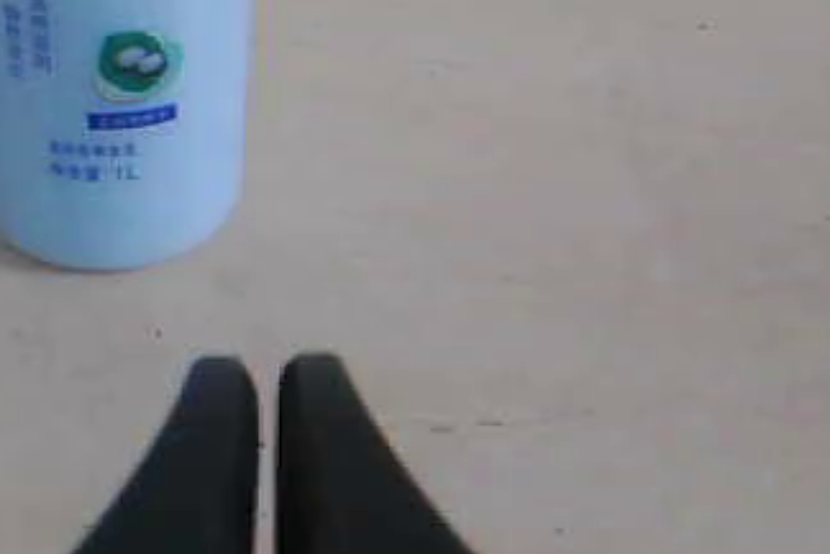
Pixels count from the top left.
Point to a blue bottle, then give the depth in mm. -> (96, 6), 333 mm
